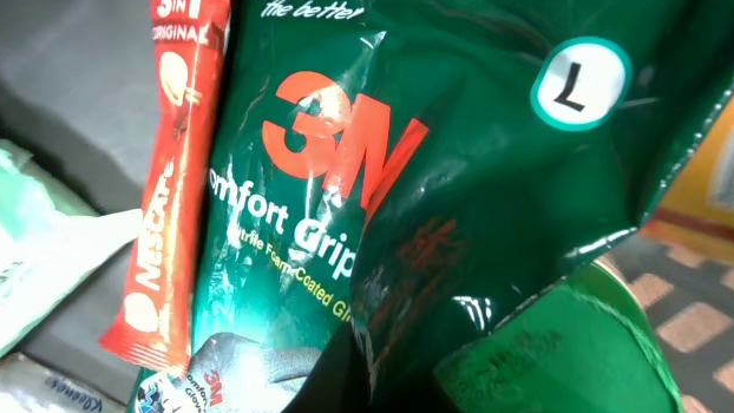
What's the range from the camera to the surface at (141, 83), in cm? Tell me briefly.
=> The surface at (141, 83) sits about 13.7 centimeters away.
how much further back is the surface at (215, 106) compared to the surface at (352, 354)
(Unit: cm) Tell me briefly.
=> The surface at (215, 106) sits 5.2 centimeters further back.
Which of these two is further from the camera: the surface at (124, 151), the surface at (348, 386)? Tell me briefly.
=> Probably the surface at (124, 151).
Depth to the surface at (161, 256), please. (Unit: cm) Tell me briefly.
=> The depth is 13.2 centimeters.
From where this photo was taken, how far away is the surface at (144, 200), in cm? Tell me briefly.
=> 13.6 centimeters or so.
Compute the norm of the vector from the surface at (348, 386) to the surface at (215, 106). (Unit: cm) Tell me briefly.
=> Approximately 10.0 centimeters.
